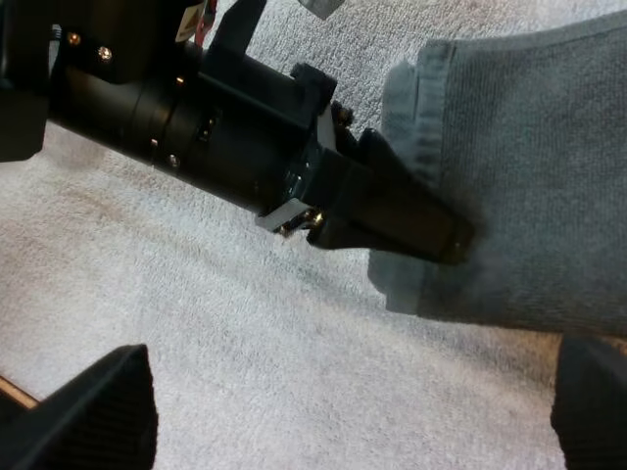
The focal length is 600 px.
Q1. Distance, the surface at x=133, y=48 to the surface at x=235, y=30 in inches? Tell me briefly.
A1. The distance is about 1.5 in.

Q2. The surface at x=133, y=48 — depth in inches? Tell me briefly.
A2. The camera is 7.6 in from the surface at x=133, y=48.

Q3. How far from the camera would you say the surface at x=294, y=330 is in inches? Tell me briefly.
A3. The surface at x=294, y=330 sits about 14.3 in away.

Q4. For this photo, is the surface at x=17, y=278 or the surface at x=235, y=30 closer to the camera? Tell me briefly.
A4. The surface at x=235, y=30, I think.

